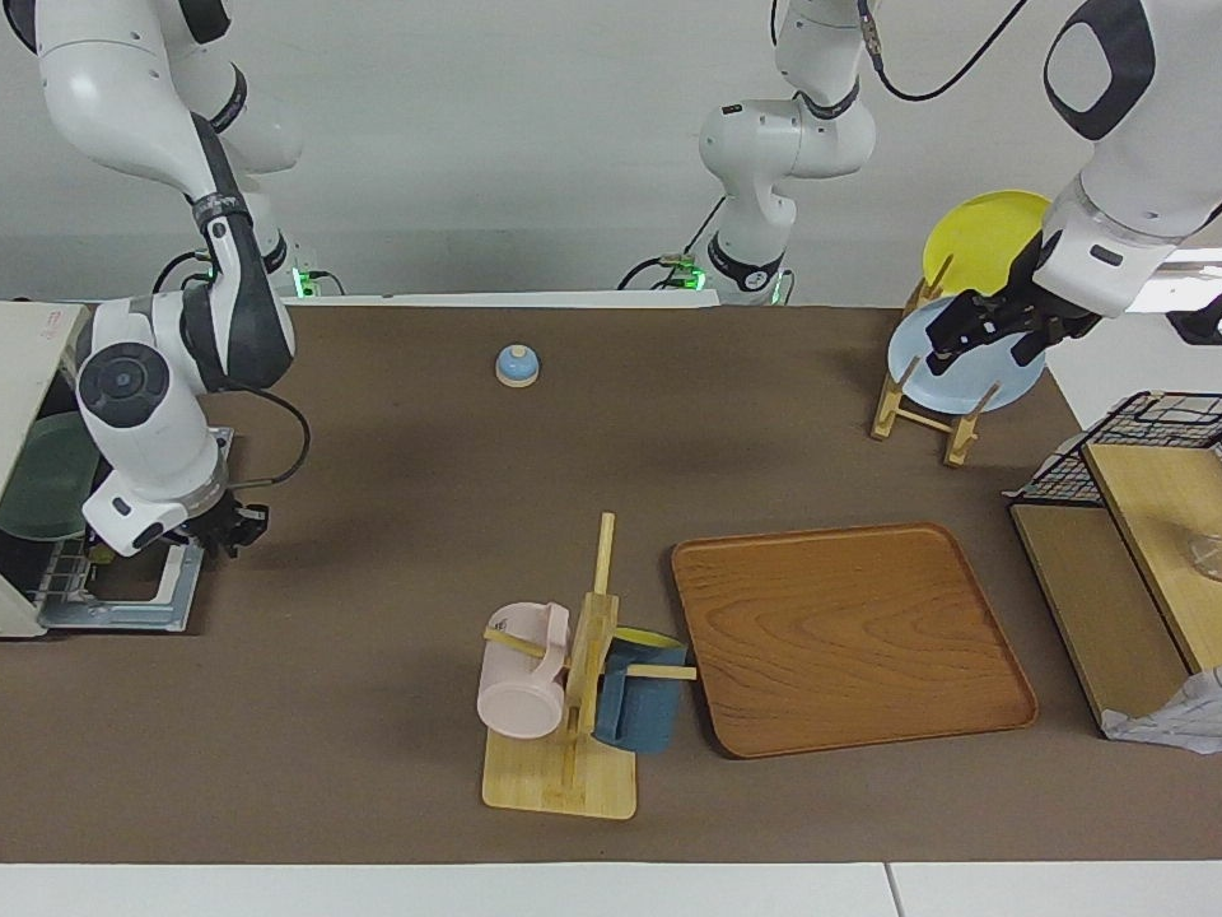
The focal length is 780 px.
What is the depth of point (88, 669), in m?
0.90
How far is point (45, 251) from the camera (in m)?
1.87
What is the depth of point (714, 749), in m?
0.85
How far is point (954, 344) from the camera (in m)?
0.70
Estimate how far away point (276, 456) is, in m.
1.07
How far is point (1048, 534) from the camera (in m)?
1.00
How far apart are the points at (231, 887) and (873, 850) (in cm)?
64.4
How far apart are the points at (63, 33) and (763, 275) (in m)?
1.03
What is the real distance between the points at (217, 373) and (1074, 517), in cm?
106.1
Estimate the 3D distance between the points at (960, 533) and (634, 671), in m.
0.60
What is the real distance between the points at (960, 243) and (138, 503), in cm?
113.1
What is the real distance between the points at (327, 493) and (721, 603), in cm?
52.1
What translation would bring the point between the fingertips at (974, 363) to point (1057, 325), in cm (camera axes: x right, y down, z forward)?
2.4, -2.4, -8.0
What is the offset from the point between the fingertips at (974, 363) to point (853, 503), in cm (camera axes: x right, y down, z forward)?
0.6, 15.3, 27.2
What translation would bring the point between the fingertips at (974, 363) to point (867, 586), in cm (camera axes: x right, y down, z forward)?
-1.0, 25.0, 19.9
